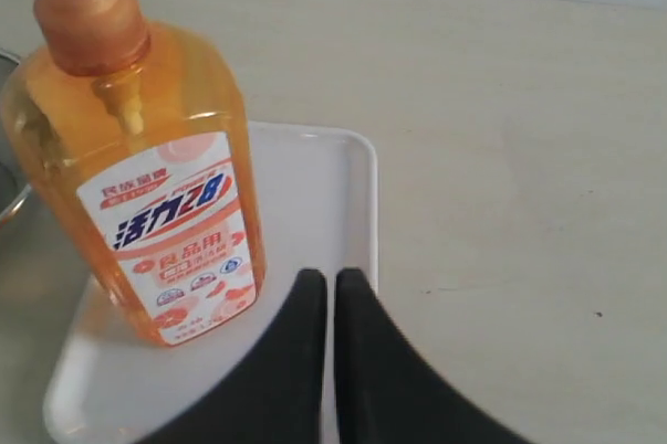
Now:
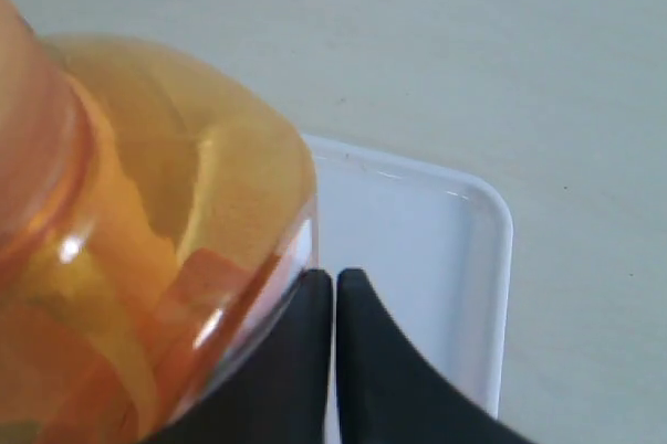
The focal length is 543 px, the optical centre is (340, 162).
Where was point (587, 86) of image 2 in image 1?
[420, 66]
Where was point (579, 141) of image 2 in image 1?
[417, 100]
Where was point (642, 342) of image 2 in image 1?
[464, 210]
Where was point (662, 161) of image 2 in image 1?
[471, 105]
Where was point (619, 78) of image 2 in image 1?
[441, 59]
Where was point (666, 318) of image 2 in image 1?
[478, 194]
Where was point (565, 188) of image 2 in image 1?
[410, 130]
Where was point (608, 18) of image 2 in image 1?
[431, 21]
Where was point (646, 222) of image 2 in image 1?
[463, 142]
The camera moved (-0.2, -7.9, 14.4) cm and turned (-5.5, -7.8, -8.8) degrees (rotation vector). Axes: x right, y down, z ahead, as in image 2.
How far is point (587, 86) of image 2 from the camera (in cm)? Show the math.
Same point in image 1: (420, 66)
Lens distortion: small
With the camera's turn undone = (420, 66) rotated by (5.5, 7.8, 8.8) degrees = (519, 27)
Shift in x = 519 - 587 = -68 px
Pixels from centre = 519 - 340 = 179 px
Depth = (focal length * move right - pixels from centre * move ahead) / shift = (543 * (-0.2) - 179 * 14.4) / (-68) = (-108.6 - 2577.6) / (-68) = -2686.2 / (-68) = 39.5 cm
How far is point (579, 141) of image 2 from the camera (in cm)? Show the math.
Same point in image 1: (417, 100)
Lens distortion: small
With the camera's turn undone = (417, 100) rotated by (5.5, 7.8, 8.8) degrees = (509, 63)
Shift in y = 63 - 141 = -78 px
Pixels from centre = 63 - 162 = -99 px
Depth = (focal length * move down - pixels from centre * move ahead) / shift = (543 * (-7.9) - (-99) * 14.4) / (-78) = (-4289.7 - (-1425.6)) / (-78) = -2864.1 / (-78) = 36.7 cm
